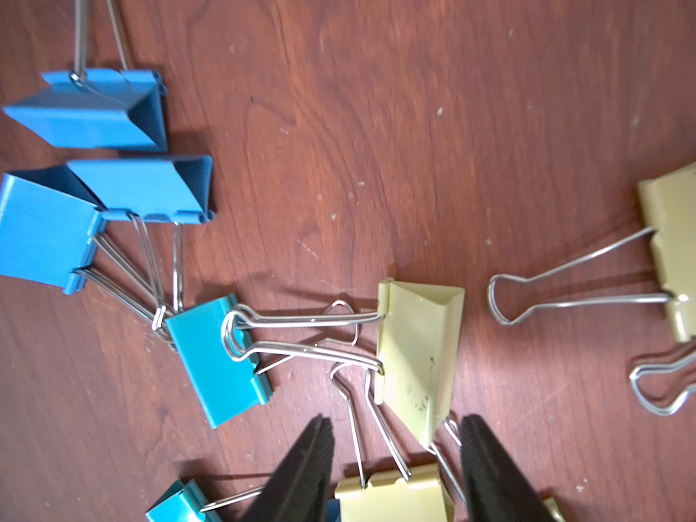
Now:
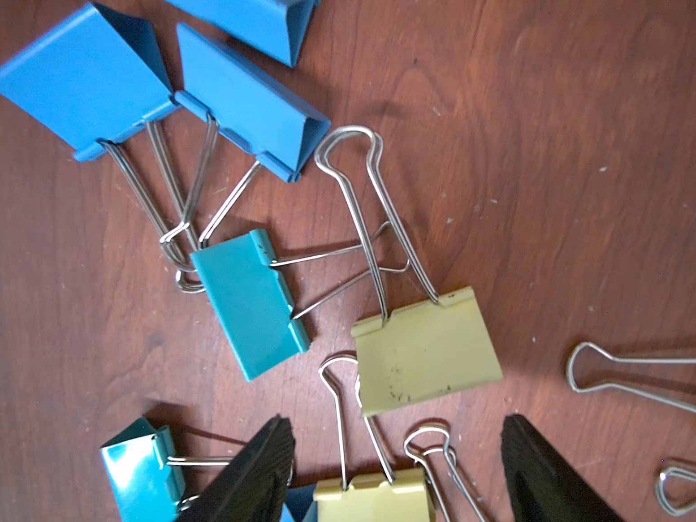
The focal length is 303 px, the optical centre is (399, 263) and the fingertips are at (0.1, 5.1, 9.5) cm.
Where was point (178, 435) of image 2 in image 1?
[205, 485]
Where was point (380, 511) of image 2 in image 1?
[399, 507]
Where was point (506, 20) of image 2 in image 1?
[304, 28]
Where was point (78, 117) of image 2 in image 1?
[47, 259]
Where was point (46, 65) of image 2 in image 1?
[10, 236]
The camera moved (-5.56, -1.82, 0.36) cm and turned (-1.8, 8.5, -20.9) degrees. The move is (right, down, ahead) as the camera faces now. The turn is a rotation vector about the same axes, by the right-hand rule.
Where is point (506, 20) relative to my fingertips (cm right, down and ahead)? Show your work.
Match in image 1: (304, 28)
Lens distortion: small
Without the rotation = (304, 28) rotated by (1.8, -8.5, 20.9) degrees = (350, -25)
Shift in x = 350 − 506 = -156 px
Pixels from centre = 350 − 399 = -49 px
Depth = (focal length × move right − pixels from centre × move ahead) ÷ shift = (303 × (-5.56) − (-49) × 0.36) ÷ (-156) = (-1684.68 − (-17.64)) ÷ (-156) = -1667.04 ÷ (-156) = 10.7 cm
Right of the camera ≈ 3.8 cm
Down from the camera ≈ -8.1 cm
Offset = (right, down, depth) − fingertips = (3.8, -8.1, 10.7) − (0.1, 5.1, 9.5) = (3.7, -13.2, 1.2) cm
Is that point where the fingertips would close? no
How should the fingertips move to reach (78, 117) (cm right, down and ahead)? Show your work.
Match in image 1: (47, 259)
Lens distortion: small
Without the rotation = (47, 259) rotated by (1.8, -8.5, 20.9) degrees = (-50, 84)
Shift in x = -50 − 78 = -128 px
Pixels from centre = -50 − 399 = -449 px
Depth = (focal length × move right − pixels from centre × move ahead) ÷ shift = (303 × (-5.56) − (-449) × 0.36) ÷ (-128) = (-1684.68 − (-161.64)) ÷ (-128) = -1523.04 ÷ (-128) = 11.9 cm
Right of the camera ≈ -12.7 cm
Down from the camera ≈ -5.4 cm
Offset = (right, down, depth) − fingertips = (-12.7, -5.4, 11.9) − (0.1, 5.1, 9.5) = (-12.8, -10.5, 2.4) cm
Is that point where the fingertips would close? no
